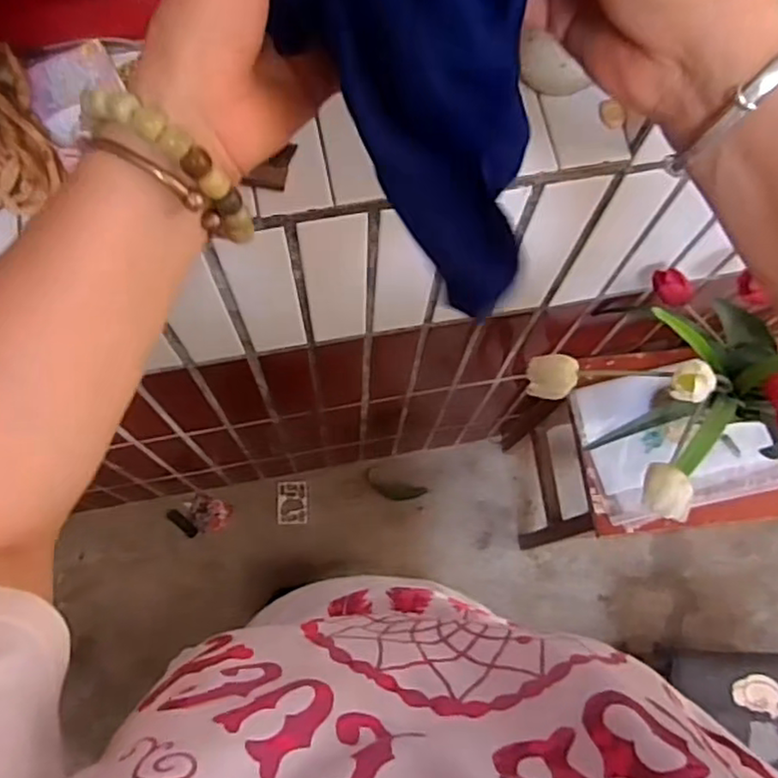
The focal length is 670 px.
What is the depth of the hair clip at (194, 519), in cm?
134.2
